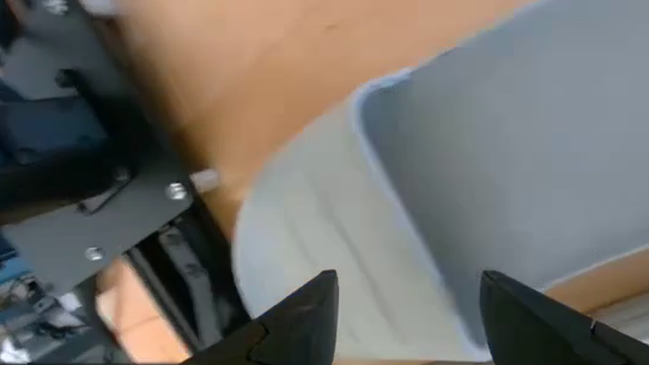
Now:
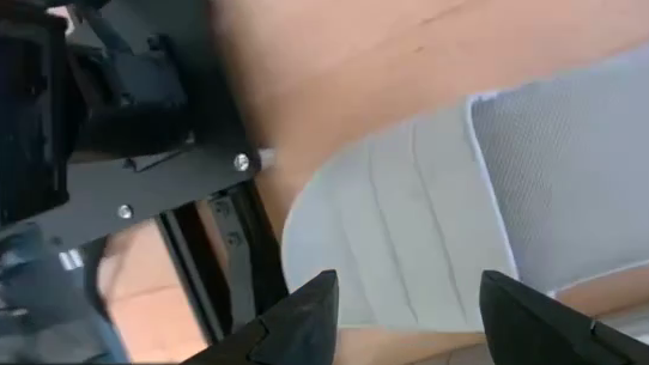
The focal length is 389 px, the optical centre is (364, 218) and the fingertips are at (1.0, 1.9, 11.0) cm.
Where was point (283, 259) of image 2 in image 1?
[240, 285]
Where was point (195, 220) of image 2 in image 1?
[161, 252]
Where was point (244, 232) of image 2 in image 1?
[200, 262]
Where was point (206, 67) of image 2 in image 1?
[119, 95]
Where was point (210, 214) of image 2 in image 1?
[167, 247]
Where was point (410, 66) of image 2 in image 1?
[325, 49]
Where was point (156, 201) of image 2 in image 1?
[117, 239]
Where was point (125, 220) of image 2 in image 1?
[97, 261]
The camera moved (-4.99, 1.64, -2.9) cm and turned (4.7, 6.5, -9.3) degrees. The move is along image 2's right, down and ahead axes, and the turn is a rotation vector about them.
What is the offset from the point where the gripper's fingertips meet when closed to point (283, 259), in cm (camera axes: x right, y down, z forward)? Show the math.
Same point in image 1: (240, 285)
Lens distortion: small
With the camera's turn undone = (240, 285) rotated by (-4.7, -6.5, 9.3) degrees = (174, 296)
Parallax in x = 174 - 283 = -109 px
Pixels from centre = 174 - 364 = -190 px
Depth = (focal length * move right - pixels from centre * move ahead) / parallax = (389 * (-4.99) - (-190) * (-2.9)) / (-109) = (-1941.11 - 551) / (-109) = -2492.11 / (-109) = 22.9 cm
Right of the camera = (x - centre x) * depth / focal length = (283 - 364) * 22.9 / 389 = -4.8 cm
Down from the camera = (y - centre y) * depth / focal length = (259 - 218) * 22.9 / 389 = 2.4 cm
Offset = (right, down, depth) - fingertips = (-4.8, 2.4, 22.9) - (1.0, 1.9, 11.0) = (-5.8, 0.5, 11.9) cm
Between the fingers? no
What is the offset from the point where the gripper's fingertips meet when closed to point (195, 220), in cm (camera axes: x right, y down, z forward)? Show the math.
Same point in image 1: (161, 252)
Lens distortion: small
With the camera's turn undone = (161, 252) rotated by (-4.7, -6.5, 9.3) degrees = (94, 248)
Parallax in x = 94 - 195 = -101 px
Pixels from centre = 94 - 364 = -270 px
Depth = (focal length * move right - pixels from centre * move ahead) / parallax = (389 * (-4.99) - (-270) * (-2.9)) / (-101) = (-1941.11 - 783) / (-101) = -2724.11 / (-101) = 27.0 cm
Right of the camera = (x - centre x) * depth / focal length = (195 - 364) * 27.0 / 389 = -11.7 cm
Down from the camera = (y - centre y) * depth / focal length = (220 - 218) * 27.0 / 389 = 0.1 cm
Offset = (right, down, depth) - fingertips = (-11.7, 0.1, 27.0) - (1.0, 1.9, 11.0) = (-12.7, -1.8, 16.0) cm
Between the fingers? no
